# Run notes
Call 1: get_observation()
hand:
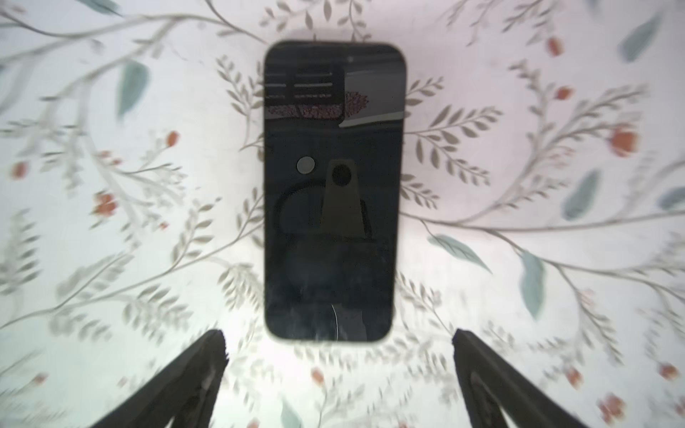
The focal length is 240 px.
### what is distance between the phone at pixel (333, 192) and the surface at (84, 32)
A string stretched from the phone at pixel (333, 192) to the surface at (84, 32) would measure 0.153m.

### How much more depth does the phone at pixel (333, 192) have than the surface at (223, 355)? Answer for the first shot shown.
Relative to the surface at (223, 355), the phone at pixel (333, 192) is further back by 0.030m.

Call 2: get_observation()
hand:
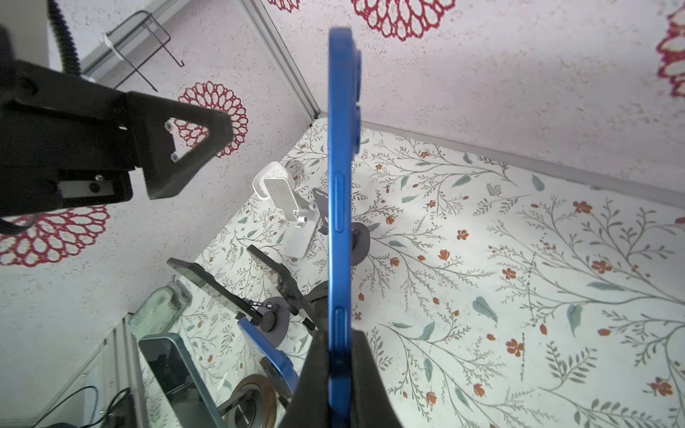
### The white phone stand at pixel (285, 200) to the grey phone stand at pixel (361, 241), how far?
Straight-line distance, the white phone stand at pixel (285, 200) to the grey phone stand at pixel (361, 241): 0.161m.

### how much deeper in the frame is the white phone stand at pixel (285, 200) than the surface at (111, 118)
Depth-wise, the white phone stand at pixel (285, 200) exceeds the surface at (111, 118) by 0.321m.

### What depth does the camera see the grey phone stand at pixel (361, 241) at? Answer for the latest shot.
The distance between the camera and the grey phone stand at pixel (361, 241) comes out to 0.434m.

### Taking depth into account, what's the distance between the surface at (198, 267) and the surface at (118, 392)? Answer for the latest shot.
distance from the surface at (198, 267) to the surface at (118, 392) is roughly 0.443m

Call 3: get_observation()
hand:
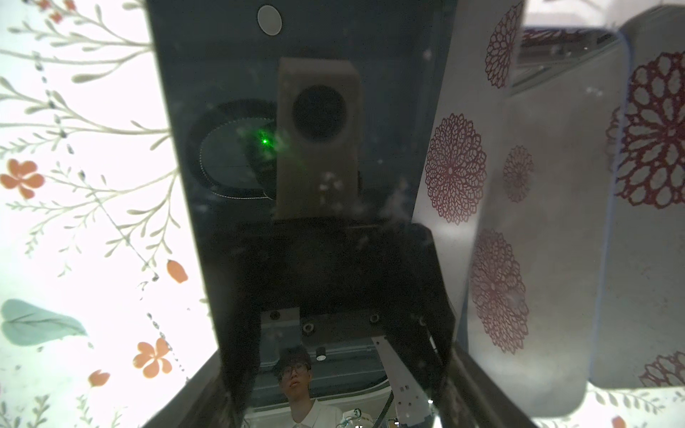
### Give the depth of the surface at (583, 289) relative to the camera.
From the viewpoint of this photo, the surface at (583, 289) is 0.108m away.

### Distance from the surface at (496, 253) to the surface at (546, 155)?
The surface at (496, 253) lies at a distance from the surface at (546, 155) of about 0.044m.

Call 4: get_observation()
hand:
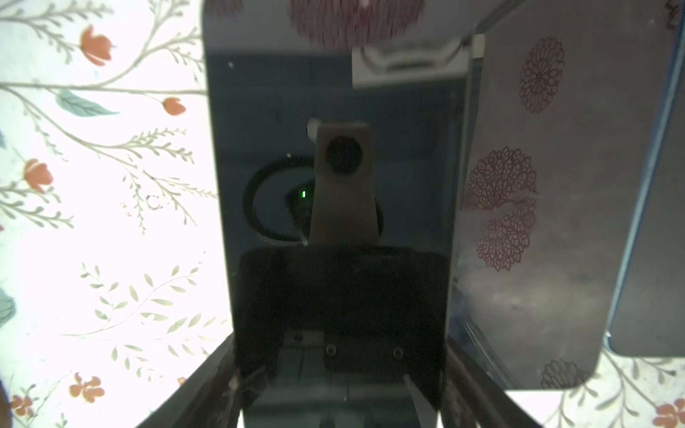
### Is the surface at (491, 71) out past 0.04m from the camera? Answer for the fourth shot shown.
yes

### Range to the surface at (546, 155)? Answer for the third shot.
The estimated depth of the surface at (546, 155) from the camera is 0.101m.

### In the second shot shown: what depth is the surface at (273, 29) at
Seen from the camera, the surface at (273, 29) lies at a depth of 0.592m.

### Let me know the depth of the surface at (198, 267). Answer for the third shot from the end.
The surface at (198, 267) is at a depth of 0.289m.

